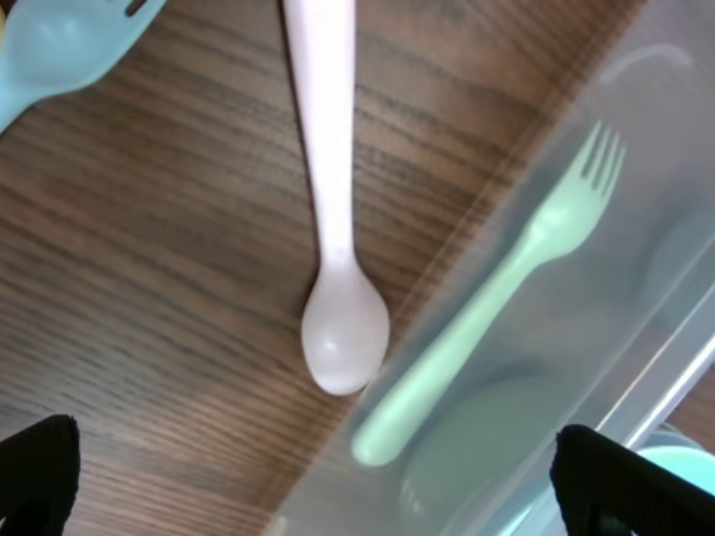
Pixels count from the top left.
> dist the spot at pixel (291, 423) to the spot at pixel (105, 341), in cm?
7.8 centimeters
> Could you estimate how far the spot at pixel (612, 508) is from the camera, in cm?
8.0 centimeters
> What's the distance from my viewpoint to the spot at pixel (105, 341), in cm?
15.8 centimeters
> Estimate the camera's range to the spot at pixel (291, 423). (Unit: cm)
19.3 centimeters
